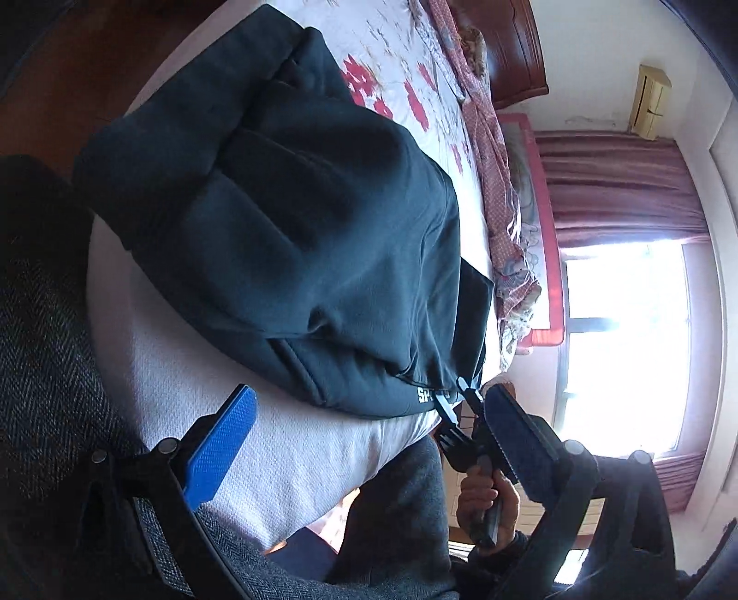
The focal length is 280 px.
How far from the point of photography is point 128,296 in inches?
2.84

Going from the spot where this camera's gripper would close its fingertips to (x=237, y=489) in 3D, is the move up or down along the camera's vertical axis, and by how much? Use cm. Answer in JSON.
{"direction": "down", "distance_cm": 5.1}

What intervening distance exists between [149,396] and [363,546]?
1.072 ft

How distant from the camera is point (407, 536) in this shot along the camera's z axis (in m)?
0.276

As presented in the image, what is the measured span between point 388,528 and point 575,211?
2.566 m

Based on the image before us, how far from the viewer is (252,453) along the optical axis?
0.387 ft

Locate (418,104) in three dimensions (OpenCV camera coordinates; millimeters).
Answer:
(82, -342, 373)

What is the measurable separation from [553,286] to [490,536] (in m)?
1.604

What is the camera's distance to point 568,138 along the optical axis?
1.792 m

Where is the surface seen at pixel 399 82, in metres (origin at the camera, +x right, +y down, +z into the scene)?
(0.044, -0.326, 0.306)

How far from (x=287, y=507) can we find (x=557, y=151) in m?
2.957

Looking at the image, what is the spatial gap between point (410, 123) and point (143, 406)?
41.3 centimetres

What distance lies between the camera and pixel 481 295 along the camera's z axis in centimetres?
43.3

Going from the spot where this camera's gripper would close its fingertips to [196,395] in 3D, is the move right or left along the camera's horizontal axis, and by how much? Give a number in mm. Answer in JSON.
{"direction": "left", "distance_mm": 69}

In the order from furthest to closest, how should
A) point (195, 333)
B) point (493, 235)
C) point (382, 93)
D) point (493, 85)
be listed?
point (493, 85), point (493, 235), point (382, 93), point (195, 333)

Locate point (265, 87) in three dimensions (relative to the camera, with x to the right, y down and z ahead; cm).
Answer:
(-3.7, -8.2, 7.4)

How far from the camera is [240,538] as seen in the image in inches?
3.90

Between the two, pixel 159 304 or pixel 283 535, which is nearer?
pixel 159 304

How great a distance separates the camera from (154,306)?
8.2 centimetres

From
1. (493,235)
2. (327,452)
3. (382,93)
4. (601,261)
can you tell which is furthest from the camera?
(601,261)

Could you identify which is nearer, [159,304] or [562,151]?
[159,304]

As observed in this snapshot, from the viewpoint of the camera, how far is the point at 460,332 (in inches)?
16.83

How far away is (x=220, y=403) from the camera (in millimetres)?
105

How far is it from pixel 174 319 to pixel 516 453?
13.0 centimetres

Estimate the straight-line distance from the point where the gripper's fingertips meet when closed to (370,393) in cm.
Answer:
7.0

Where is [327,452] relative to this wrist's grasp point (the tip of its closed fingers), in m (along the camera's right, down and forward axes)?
(-0.027, 0.057, 0.039)

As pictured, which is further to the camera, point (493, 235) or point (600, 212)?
point (600, 212)
